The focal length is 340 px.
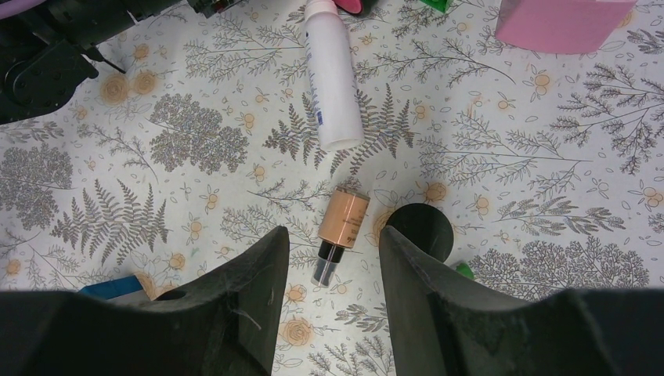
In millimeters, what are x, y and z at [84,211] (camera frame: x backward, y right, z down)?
(-398, -297, 24)

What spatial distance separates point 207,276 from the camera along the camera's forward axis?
88 millimetres

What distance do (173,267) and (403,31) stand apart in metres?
0.354

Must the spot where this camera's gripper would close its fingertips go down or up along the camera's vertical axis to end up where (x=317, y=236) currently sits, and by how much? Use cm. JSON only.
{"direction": "down", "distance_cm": 2.8}

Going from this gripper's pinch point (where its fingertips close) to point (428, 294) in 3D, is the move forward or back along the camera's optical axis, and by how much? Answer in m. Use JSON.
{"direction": "back", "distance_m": 0.074}

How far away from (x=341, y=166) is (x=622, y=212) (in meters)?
0.262

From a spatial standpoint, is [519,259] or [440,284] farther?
[519,259]

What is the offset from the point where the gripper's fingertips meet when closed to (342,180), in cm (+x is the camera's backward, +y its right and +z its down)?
(-19.9, 0.8, -3.0)

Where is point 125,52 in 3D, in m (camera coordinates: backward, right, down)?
(-0.405, -0.253, -0.168)

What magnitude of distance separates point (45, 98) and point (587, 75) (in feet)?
1.535

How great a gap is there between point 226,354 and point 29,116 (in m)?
0.303

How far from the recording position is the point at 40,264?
15.86 inches

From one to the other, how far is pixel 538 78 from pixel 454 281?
1.046 feet

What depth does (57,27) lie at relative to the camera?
254mm

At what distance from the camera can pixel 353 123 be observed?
1.057 feet

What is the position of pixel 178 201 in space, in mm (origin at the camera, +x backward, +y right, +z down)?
(-378, -176, 11)

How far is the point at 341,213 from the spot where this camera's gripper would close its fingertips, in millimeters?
161

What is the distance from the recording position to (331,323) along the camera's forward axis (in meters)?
0.339

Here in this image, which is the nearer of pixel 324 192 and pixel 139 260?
pixel 324 192

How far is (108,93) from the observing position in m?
0.404

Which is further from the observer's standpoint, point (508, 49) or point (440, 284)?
point (508, 49)

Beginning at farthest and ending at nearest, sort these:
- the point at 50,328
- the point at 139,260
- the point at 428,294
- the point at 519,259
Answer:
1. the point at 139,260
2. the point at 519,259
3. the point at 428,294
4. the point at 50,328

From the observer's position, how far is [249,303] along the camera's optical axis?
0.083m

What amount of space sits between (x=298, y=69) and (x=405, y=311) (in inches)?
12.76

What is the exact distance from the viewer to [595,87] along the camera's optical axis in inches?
12.35

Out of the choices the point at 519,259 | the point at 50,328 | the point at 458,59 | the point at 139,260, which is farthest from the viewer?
the point at 139,260

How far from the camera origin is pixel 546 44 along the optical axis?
31.3 centimetres
